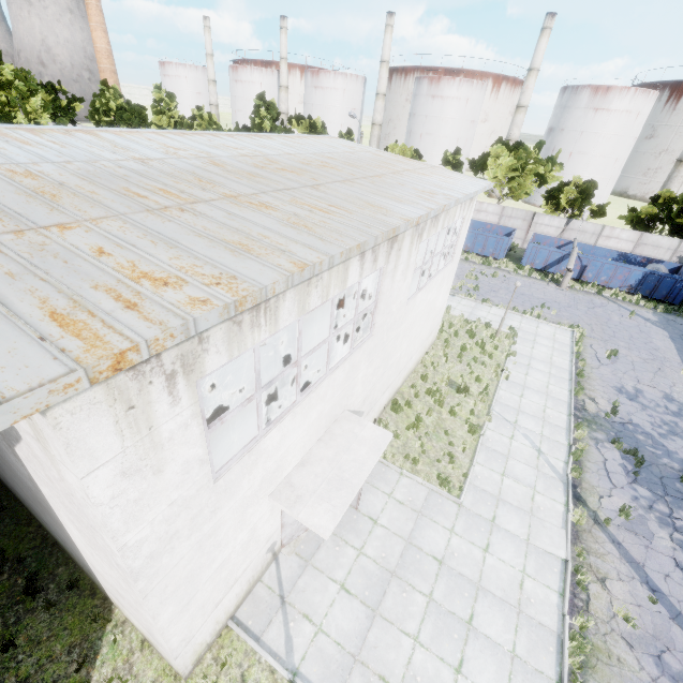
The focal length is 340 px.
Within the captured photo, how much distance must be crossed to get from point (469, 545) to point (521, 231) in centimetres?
3514

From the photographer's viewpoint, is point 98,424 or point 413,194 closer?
point 98,424

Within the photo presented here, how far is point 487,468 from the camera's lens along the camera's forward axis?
1217 centimetres

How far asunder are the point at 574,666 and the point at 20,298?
476 inches

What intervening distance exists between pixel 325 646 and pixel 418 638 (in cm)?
217

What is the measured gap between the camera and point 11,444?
16.3 ft

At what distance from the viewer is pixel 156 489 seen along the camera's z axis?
4.29 metres

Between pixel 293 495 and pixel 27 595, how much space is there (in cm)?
667

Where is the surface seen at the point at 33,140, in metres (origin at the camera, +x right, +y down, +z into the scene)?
(-6.35, -4.14, 7.11)

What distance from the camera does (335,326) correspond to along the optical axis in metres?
19.2

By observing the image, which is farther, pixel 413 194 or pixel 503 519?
pixel 503 519

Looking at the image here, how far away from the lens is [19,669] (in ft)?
22.7

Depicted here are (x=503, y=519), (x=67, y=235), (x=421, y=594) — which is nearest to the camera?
(x=67, y=235)

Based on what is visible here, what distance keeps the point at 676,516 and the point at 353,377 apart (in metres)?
11.7

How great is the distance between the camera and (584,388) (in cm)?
1668

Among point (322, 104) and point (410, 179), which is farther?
point (322, 104)

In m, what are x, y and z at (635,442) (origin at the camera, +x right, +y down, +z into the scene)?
(11.97, 4.11, 13.95)

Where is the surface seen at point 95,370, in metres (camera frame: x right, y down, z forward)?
(-1.91, 0.23, 2.68)

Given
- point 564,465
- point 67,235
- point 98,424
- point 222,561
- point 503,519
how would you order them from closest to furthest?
point 98,424
point 67,235
point 222,561
point 503,519
point 564,465

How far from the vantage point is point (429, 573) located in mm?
9117

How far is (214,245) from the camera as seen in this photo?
473 centimetres

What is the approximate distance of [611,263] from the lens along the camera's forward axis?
90.8 ft

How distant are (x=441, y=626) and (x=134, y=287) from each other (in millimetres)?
9776
